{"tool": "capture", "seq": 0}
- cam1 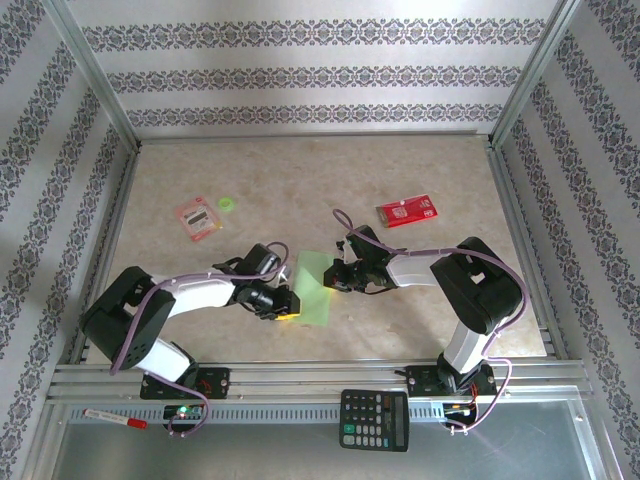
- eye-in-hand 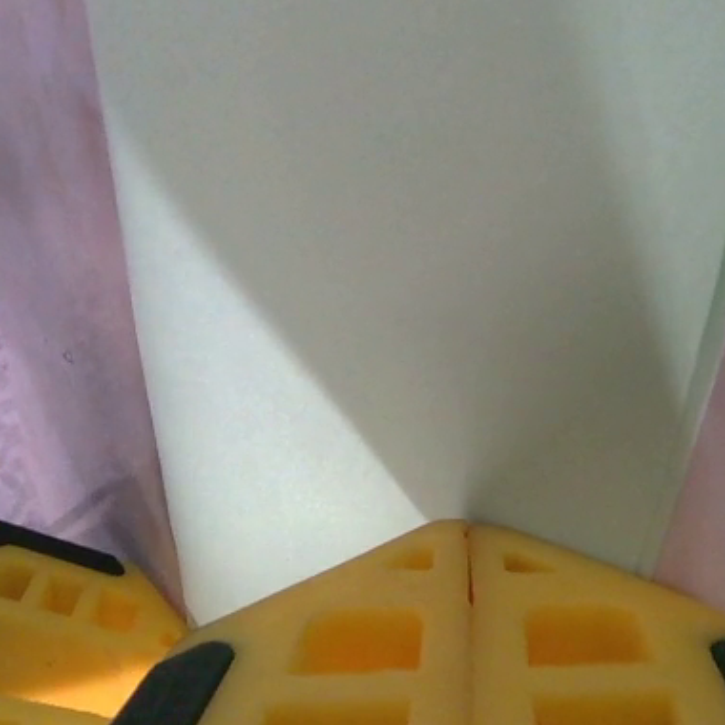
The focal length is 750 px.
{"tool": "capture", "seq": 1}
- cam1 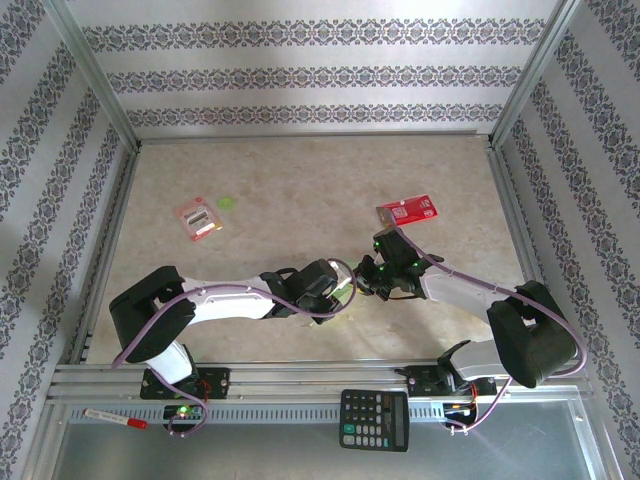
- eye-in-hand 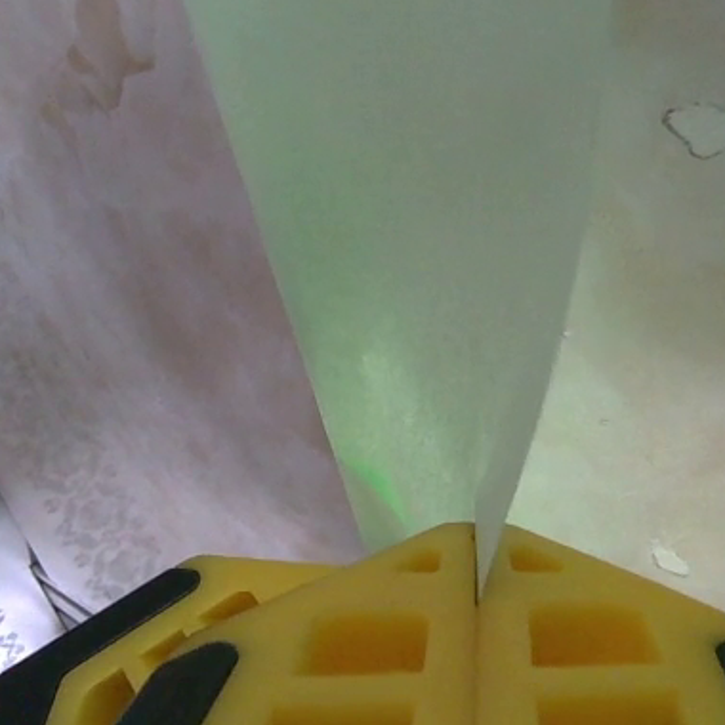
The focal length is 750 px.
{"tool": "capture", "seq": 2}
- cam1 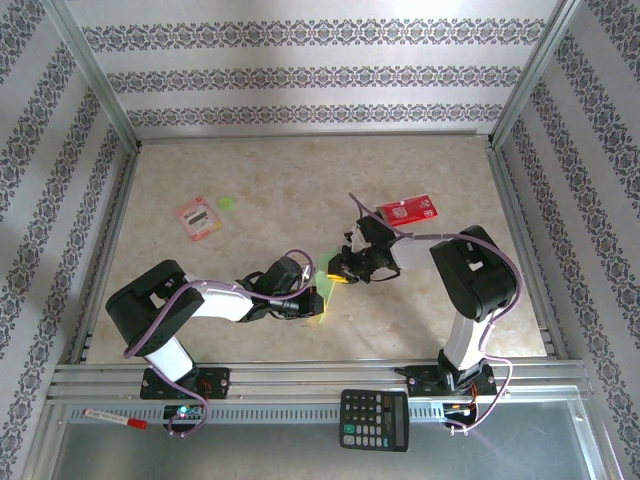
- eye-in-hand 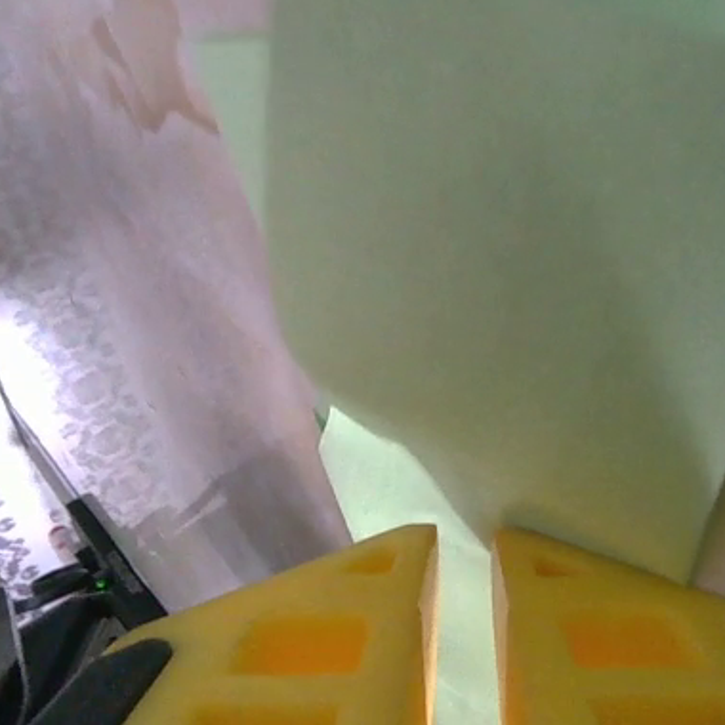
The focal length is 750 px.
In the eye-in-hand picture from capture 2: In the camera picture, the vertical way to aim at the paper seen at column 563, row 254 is up.
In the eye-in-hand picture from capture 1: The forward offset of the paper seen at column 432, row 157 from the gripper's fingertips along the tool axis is 5.6 centimetres.
